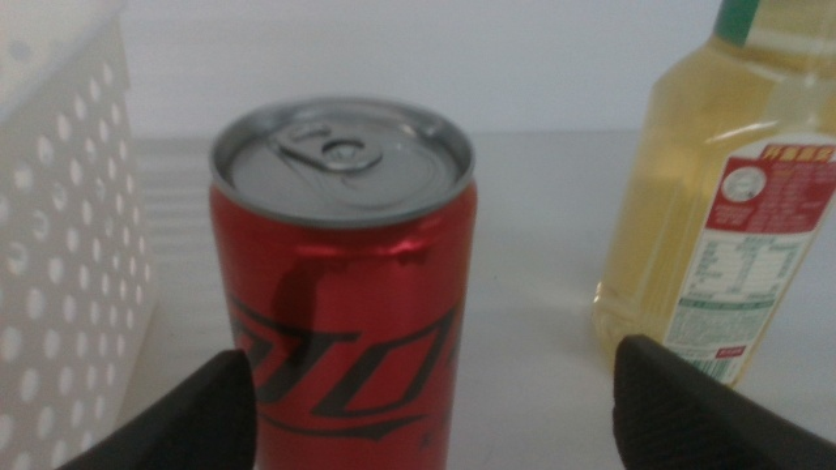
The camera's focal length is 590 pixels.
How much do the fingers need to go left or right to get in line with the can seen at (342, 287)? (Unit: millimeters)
left 19
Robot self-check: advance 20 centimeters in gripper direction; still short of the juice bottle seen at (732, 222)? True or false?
false
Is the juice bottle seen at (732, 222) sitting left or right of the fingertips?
right
